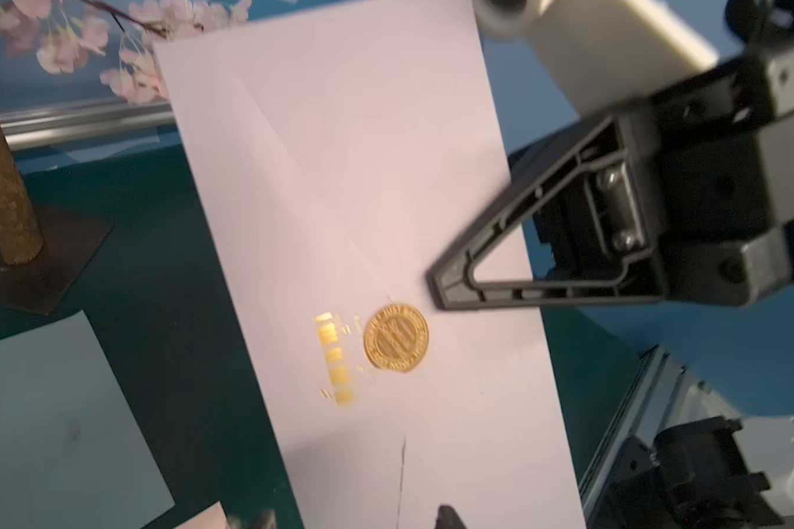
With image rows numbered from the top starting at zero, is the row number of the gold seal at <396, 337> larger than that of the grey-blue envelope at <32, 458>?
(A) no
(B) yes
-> A
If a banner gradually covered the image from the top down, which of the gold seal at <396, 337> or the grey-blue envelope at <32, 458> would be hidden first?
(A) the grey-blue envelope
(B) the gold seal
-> B
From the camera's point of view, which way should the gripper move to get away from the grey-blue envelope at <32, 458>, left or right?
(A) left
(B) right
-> B
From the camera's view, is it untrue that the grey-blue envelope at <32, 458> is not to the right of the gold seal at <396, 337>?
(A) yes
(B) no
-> B
